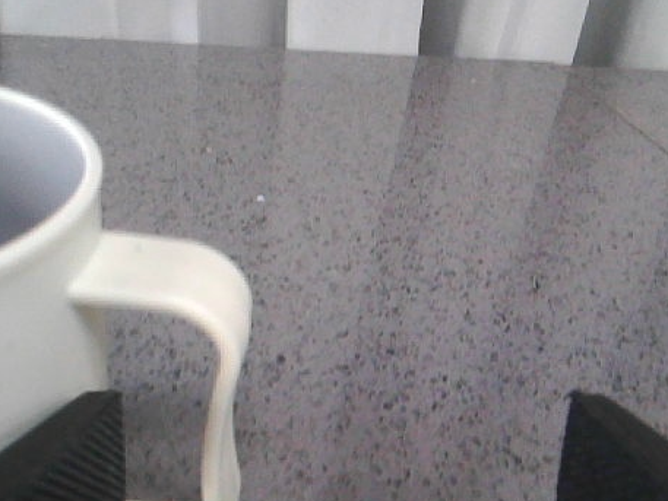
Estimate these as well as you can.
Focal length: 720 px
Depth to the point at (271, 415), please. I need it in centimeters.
21.0 cm
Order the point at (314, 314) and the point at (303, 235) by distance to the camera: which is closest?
the point at (314, 314)
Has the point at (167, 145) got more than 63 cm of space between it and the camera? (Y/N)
N
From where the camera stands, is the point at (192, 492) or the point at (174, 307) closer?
the point at (174, 307)
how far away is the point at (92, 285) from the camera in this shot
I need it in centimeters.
11.4 cm
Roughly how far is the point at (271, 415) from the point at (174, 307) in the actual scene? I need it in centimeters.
10.3 cm
